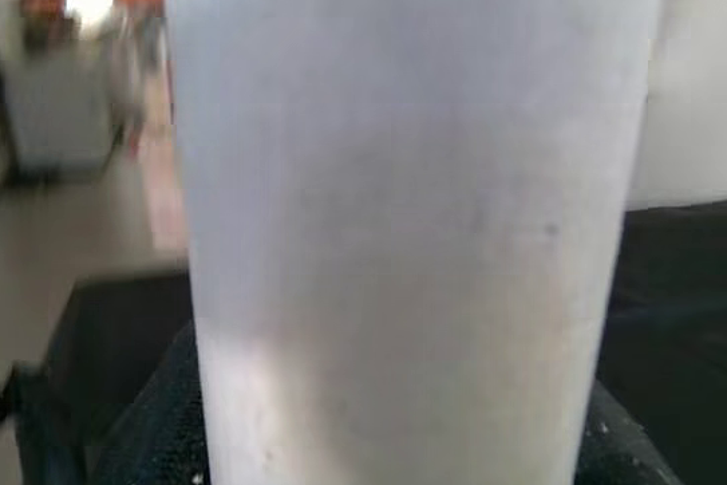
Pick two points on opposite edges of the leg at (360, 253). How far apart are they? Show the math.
Real span ≈ 4.8 cm
Edges: (190, 253), (617, 253)
Span in pixels = 617 − 190 = 427 px
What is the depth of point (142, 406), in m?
0.065
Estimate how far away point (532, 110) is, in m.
0.050
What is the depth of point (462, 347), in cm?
5.6
